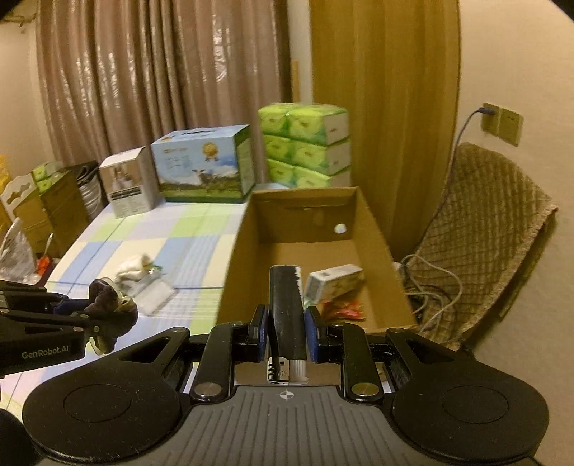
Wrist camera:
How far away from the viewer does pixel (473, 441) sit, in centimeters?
3.3 cm

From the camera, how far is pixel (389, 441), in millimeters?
40 mm

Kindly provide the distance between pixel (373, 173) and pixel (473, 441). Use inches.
35.6 in

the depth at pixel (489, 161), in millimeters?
557 mm

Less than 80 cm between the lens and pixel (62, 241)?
Nope

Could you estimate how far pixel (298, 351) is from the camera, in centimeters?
13.0 cm

